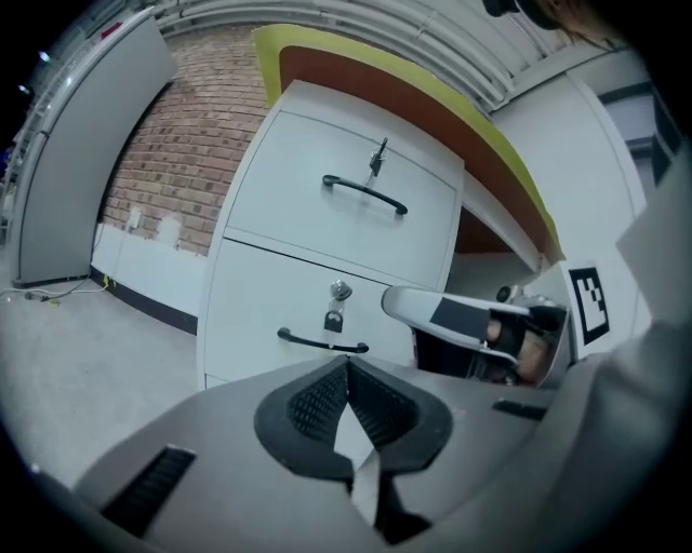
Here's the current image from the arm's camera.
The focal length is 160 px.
Can you tell how far the spot at (x=290, y=203) is from the camera? No need to be exact. 18 cm.
The spot at (x=332, y=283) is how far from the camera? No need to be exact. 19 cm.
The spot at (x=420, y=188) is it farther from camera than the spot at (x=211, y=230)? Reply YES or NO. NO.
If I'm looking through this camera, how far away is the spot at (x=397, y=258)? No need to be exact. 21 cm.
So how far away from us is the spot at (x=408, y=221) in this picture? No need to be exact. 21 cm.
